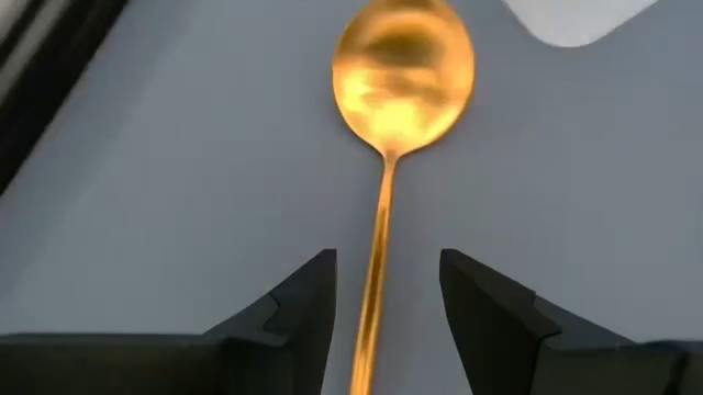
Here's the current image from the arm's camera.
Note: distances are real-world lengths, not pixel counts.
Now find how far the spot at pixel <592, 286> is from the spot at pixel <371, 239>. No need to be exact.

83 millimetres

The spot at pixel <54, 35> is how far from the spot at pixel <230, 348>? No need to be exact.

166 millimetres

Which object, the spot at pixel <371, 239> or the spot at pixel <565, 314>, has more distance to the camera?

the spot at pixel <371, 239>

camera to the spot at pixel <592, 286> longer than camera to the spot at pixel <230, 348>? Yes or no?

yes

